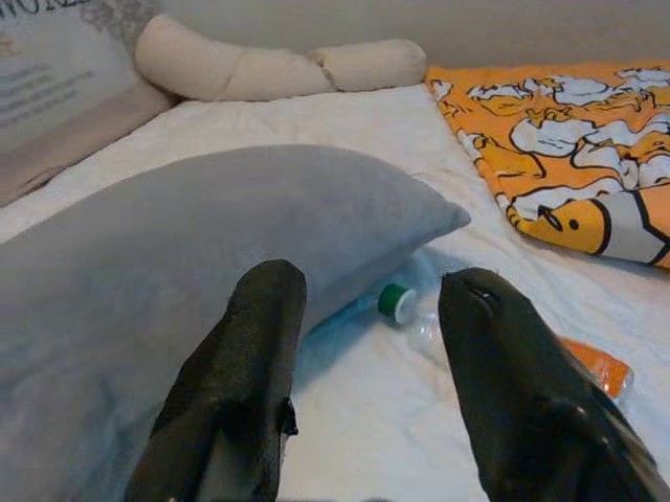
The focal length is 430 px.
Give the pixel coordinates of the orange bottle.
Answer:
(594, 366)

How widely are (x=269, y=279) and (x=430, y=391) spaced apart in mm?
271

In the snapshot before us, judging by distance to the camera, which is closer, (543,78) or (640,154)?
(640,154)

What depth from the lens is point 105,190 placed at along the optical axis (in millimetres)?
333

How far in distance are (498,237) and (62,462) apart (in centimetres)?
43.8

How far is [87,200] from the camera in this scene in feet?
1.07

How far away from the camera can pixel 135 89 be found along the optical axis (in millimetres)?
1033

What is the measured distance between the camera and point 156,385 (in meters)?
0.23

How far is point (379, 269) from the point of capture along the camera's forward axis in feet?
1.18

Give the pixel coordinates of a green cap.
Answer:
(398, 301)

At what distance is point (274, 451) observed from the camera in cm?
7.2

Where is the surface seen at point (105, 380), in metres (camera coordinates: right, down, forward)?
(-0.119, 0.065, 0.219)

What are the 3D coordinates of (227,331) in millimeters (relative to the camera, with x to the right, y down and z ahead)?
(-19, 13, 72)

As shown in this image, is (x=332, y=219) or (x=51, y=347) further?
(x=332, y=219)

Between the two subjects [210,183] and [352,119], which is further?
[352,119]

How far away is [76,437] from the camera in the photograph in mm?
205

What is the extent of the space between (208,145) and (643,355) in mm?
765

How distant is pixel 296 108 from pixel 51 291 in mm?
843

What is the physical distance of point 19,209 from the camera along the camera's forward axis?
67.7 centimetres
